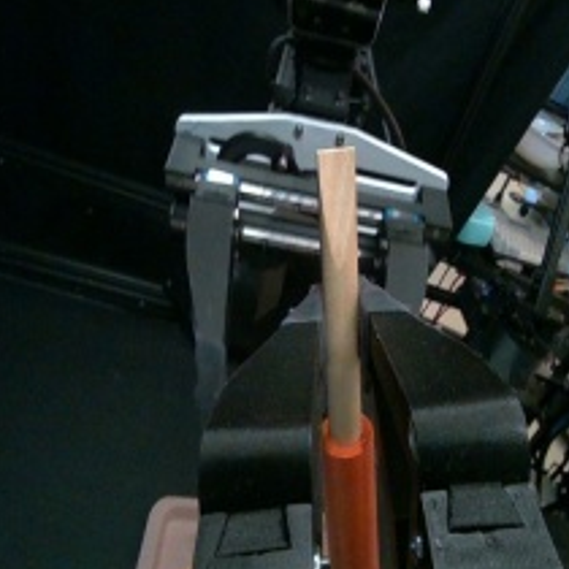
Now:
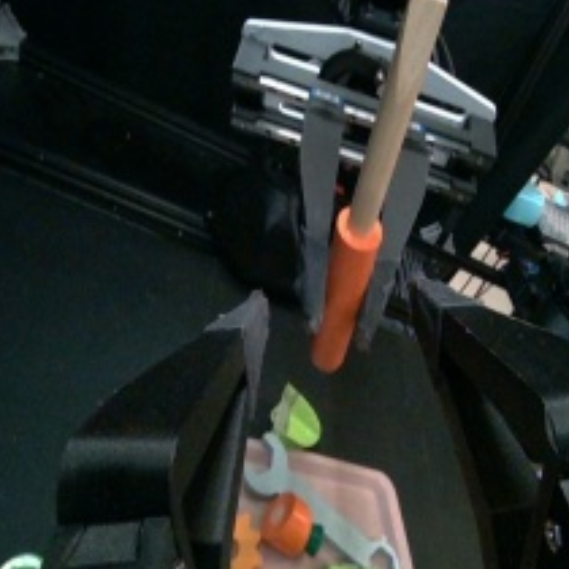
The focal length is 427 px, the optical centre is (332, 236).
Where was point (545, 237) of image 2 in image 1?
[498, 254]
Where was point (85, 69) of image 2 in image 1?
[44, 148]
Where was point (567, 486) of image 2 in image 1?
on the gripper
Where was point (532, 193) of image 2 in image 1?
[482, 215]
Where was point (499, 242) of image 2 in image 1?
[456, 262]
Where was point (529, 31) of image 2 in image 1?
[462, 81]
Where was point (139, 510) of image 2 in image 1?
on the gripper
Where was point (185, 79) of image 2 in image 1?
[142, 150]
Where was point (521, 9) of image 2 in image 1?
[453, 63]
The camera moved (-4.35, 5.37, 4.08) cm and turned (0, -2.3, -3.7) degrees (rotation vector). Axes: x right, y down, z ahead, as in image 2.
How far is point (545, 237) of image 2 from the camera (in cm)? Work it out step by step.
In image 1: (498, 254)
Lens distortion: small
Without the rotation = (498, 254) rotated by (0, 2.3, 3.7) degrees = (516, 266)
Disparity in x = 516 - 545 = -29 px
Pixels from centre = 516 - 332 = 184 px
Depth = (focal length * move right - pixels from centre * move ahead) / disparity = (427 * (-4.35) - 184 * 4.08) / (-29) = (-1857.45 - 750.72) / (-29) = -2608.17 / (-29) = 89.9 cm
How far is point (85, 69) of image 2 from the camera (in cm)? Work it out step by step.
In image 1: (44, 148)
Lens distortion: small, but non-square pixels can throw off triangulation
Depth by eye ~ 58.6 cm
